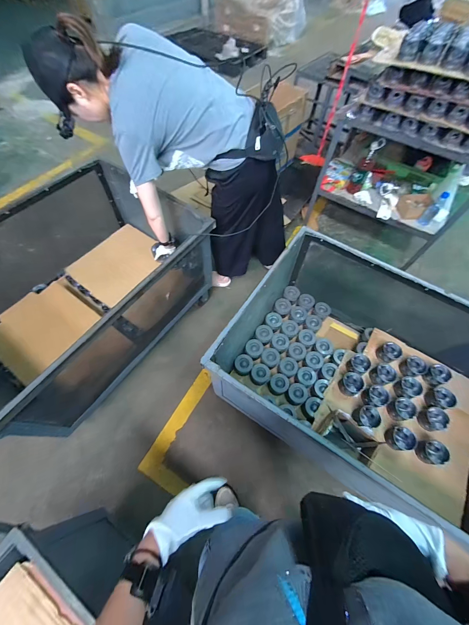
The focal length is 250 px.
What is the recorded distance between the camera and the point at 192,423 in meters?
1.306

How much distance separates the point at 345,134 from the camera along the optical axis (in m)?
1.964

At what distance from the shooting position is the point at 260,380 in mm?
1165

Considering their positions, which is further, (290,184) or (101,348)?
(290,184)

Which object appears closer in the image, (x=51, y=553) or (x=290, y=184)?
(x=51, y=553)

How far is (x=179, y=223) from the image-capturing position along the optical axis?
125.6cm

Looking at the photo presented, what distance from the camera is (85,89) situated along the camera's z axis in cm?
78.2

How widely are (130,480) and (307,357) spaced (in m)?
1.066

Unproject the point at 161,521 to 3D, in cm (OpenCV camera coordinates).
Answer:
(-12.4, 35.6, 42.9)

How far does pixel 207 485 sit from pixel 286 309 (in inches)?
39.47

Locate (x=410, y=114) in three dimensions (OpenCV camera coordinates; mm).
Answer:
(873, -978, 1246)

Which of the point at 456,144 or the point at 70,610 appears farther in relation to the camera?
the point at 456,144

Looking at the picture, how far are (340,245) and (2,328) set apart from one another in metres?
1.653

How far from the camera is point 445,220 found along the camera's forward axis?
151.0cm

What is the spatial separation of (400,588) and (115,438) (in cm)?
134.6

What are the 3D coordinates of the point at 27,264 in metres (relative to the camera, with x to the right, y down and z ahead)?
(-1.166, -0.271, 1.419)

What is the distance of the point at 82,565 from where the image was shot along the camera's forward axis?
0.623m

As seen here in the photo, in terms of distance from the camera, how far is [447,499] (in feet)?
3.151

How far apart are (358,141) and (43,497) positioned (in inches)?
113.09

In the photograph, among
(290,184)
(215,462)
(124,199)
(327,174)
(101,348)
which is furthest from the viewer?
(290,184)

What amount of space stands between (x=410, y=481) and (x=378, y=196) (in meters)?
1.595

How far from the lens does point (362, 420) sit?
3.370ft

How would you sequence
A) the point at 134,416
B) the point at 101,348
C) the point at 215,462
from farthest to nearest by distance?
the point at 134,416
the point at 215,462
the point at 101,348
